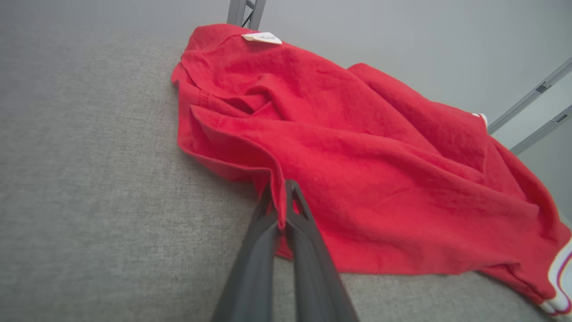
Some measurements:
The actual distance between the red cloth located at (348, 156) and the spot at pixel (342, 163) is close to 0.8 centimeters.
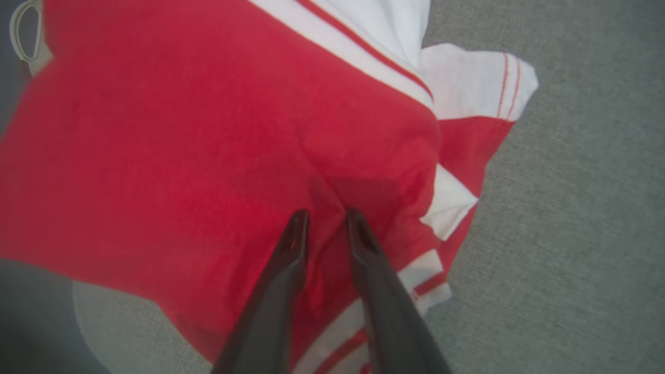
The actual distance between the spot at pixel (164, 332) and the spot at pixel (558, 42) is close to 28.7 centimeters.
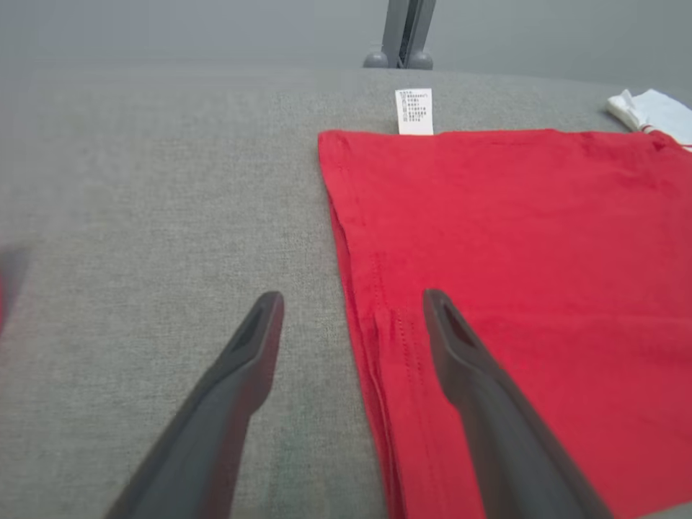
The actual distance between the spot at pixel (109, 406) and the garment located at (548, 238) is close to 23.9 centimeters.
